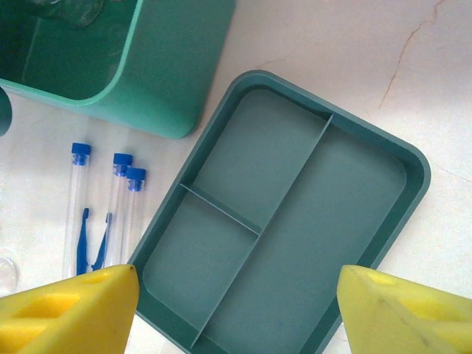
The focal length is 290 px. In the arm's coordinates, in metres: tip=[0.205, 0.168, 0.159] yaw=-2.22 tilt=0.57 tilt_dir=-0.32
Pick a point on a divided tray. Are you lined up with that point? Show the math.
Divided tray: at (354, 192)
Spot straight below the gripper: (274, 232)
Error right in the image ≈ 0.062 m
Error up in the image ≈ 0.032 m
Image right, in the arm's axes = (cos(yaw), sin(yaw)) = (cos(-2.22), sin(-2.22)) = (-0.605, -0.797)
Image up, in the arm's axes = (-sin(yaw), cos(yaw)) = (0.797, -0.605)
Move = error right × image right + error up × image up = 0.062 × (-0.605, -0.797) + 0.032 × (0.797, -0.605) = (-0.012, -0.069) m
New position = tip + move = (0.205, 0.168) + (-0.012, -0.069) = (0.193, 0.099) m
Distance to move = √((-0.012)² + (-0.069)²) = 0.070 m
Lined up (within 0.02 m)? 0.070 ≥ 0.02, so no
